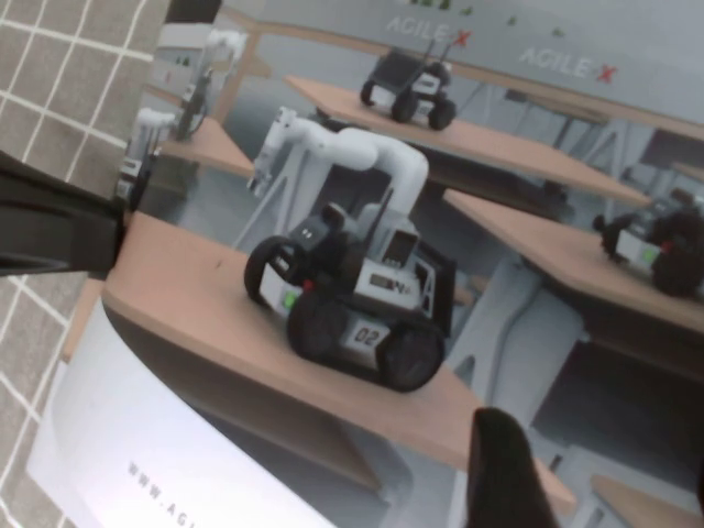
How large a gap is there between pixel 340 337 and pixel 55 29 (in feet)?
0.896

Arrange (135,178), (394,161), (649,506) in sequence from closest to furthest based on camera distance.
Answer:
1. (649,506)
2. (394,161)
3. (135,178)

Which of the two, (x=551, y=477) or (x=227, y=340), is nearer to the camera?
(x=551, y=477)

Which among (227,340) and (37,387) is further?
(37,387)

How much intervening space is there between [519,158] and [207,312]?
97 mm

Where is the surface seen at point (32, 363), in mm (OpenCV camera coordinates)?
(-135, 36, 287)

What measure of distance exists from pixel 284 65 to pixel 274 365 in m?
0.092

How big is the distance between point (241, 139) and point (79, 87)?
0.502 feet

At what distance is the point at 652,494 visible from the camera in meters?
0.133

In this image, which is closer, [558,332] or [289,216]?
[558,332]

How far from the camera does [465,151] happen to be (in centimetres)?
16.3

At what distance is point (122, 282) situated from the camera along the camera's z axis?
223 millimetres

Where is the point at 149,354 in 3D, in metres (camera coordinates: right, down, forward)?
(-0.061, 0.023, 0.204)

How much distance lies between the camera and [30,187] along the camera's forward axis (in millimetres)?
224

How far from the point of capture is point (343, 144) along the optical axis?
17.7cm

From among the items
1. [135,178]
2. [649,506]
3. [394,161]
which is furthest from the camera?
[135,178]

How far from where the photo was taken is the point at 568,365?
0.143 meters

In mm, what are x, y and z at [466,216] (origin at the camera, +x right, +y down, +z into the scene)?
(28, -15, 159)

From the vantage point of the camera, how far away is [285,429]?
171 millimetres

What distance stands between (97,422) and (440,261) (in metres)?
0.124

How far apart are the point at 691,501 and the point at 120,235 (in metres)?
0.195

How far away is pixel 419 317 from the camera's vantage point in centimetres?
15.8

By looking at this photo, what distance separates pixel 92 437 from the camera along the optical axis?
0.211m
